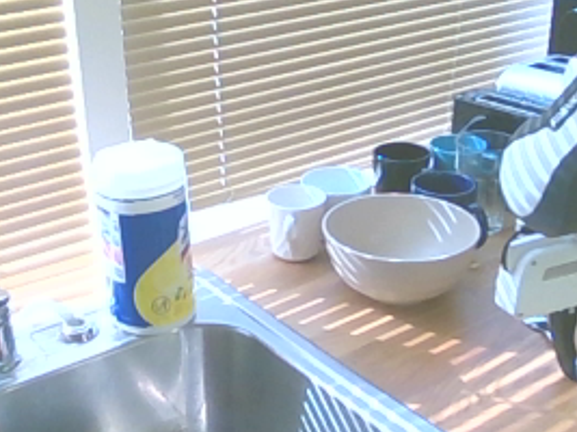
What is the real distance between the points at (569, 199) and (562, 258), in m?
0.173
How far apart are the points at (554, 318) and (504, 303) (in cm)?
7.5
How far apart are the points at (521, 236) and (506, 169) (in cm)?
12.8
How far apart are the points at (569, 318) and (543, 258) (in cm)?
9.3
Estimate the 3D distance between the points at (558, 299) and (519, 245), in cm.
7.3
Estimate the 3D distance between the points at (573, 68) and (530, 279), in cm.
20.1
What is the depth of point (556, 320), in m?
0.863
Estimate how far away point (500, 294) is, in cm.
83.5
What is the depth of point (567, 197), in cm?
66.0
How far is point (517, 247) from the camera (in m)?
0.811
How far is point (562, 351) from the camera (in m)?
0.874
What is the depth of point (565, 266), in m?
0.822
